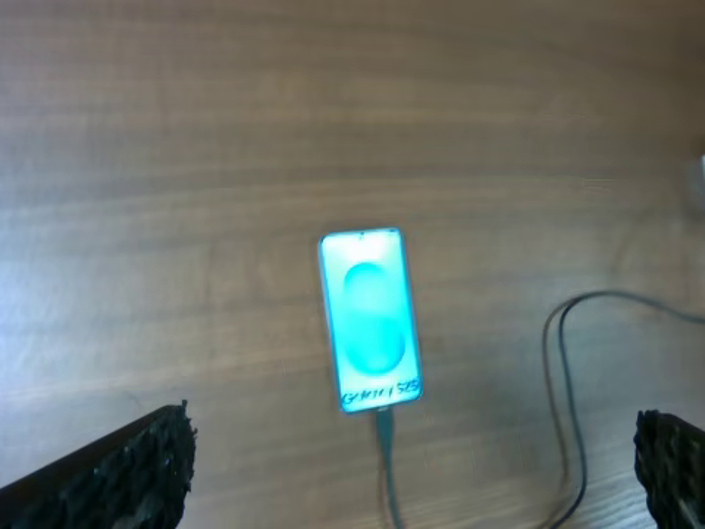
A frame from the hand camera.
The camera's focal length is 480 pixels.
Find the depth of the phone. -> 39.9 cm
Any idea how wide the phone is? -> 7.2 cm
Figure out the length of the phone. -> 14.7 cm
